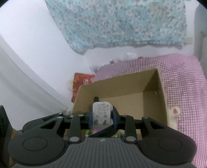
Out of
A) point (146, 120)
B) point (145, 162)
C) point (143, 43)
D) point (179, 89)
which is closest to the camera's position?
point (145, 162)

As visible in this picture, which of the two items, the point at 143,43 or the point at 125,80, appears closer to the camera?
the point at 125,80

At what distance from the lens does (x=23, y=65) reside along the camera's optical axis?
0.646 metres

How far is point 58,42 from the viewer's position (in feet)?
2.823

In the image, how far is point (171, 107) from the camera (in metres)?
0.260

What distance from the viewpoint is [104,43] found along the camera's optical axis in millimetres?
919

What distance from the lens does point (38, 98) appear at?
97.0 centimetres

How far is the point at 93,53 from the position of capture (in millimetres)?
1096

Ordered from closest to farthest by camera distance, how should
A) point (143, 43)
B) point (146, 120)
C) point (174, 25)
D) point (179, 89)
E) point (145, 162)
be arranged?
point (145, 162) < point (146, 120) < point (179, 89) < point (174, 25) < point (143, 43)

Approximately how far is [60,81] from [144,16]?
0.961 m

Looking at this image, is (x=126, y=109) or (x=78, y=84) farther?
(x=78, y=84)

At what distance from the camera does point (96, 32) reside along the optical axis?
82.9cm

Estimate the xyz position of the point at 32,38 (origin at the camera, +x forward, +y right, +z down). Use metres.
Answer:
(0.615, -0.640, -0.453)

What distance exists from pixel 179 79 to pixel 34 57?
1.001 meters

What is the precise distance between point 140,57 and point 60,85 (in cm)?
86.6

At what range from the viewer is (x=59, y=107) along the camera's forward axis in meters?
1.197

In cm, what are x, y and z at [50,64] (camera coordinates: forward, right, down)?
(80.4, -49.2, -22.7)

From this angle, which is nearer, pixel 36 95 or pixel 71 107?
pixel 36 95

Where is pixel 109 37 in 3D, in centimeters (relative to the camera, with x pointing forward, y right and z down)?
(84.4, 6.4, -48.9)

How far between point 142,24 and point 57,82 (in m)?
0.933

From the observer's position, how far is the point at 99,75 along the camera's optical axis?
547 millimetres

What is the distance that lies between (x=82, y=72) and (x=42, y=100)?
610 millimetres

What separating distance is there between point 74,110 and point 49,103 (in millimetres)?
942
